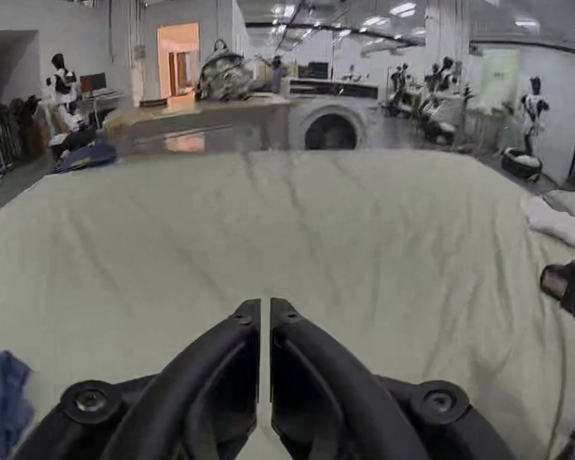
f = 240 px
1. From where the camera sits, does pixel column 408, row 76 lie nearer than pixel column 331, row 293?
no
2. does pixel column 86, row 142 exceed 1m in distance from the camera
yes
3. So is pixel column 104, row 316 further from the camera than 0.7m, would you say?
no
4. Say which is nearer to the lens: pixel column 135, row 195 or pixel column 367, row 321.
pixel column 367, row 321
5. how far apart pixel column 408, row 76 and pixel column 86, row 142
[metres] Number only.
7.457
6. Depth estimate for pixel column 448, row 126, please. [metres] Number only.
3.532
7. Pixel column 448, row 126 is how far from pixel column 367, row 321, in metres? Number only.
4.664
